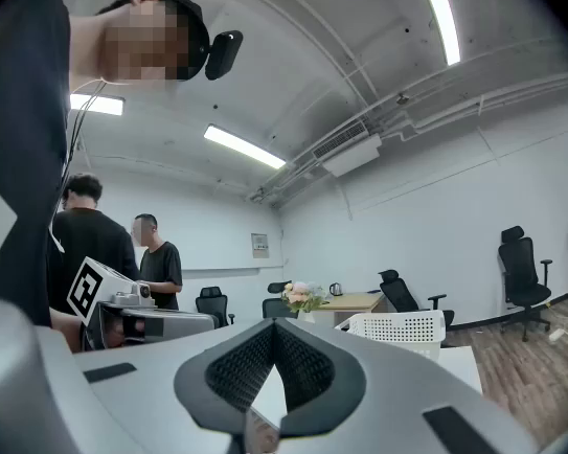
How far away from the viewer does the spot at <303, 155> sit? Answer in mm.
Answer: roughly 2992mm
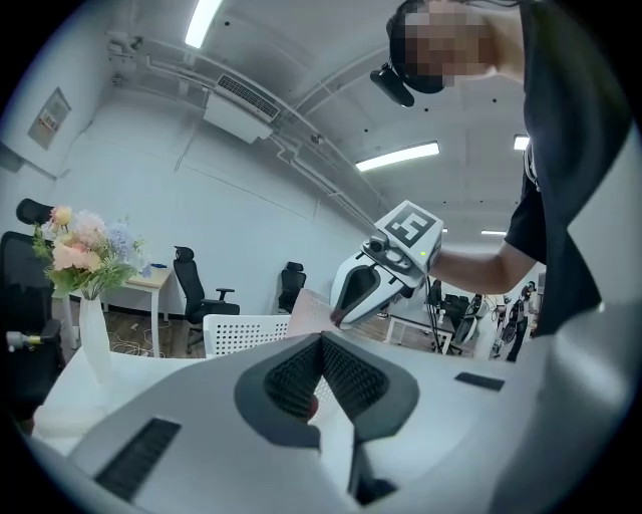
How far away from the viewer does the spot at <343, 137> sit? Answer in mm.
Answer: roughly 2509mm
